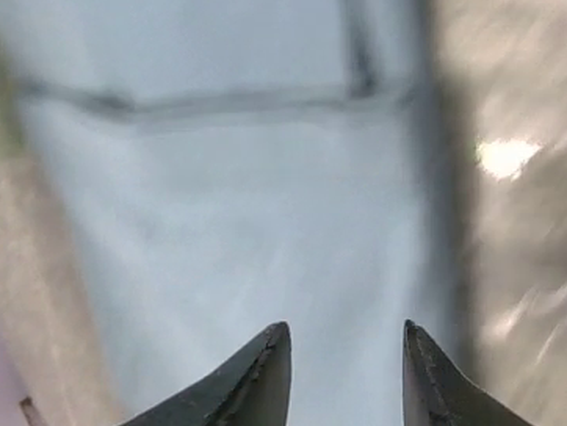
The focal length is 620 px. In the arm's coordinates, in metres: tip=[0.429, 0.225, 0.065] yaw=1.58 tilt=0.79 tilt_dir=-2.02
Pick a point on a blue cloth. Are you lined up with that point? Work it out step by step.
Blue cloth: pixel (243, 232)
Where the gripper would land if lowered straight down: (458, 259)
Gap right in the picture ≈ -0.102 m
Gap up in the picture ≈ -0.029 m (as if seen from straight overhead; perspective puts the point's pixel above the landing spot)
Picture right, in the arm's axes = (cos(yaw), sin(yaw)) = (cos(1.58), sin(1.58)) = (-0.009, 1.000)
Picture up, in the arm's axes = (-sin(yaw), cos(yaw)) = (-1.000, -0.009)
Move = gap right * picture right + gap up * picture up = -0.102 * (-0.009, 1.000) + (-0.029) * (-1.000, -0.009) = (0.030, -0.102) m
Goal = tip + move = (0.429, 0.225) + (0.030, -0.102) = (0.459, 0.123) m
Length of the move = sqrt(0.030^2 + (-0.102)^2) = 0.106 m
Lined up (within 0.02 m)? 0.106 >= 0.02, so no
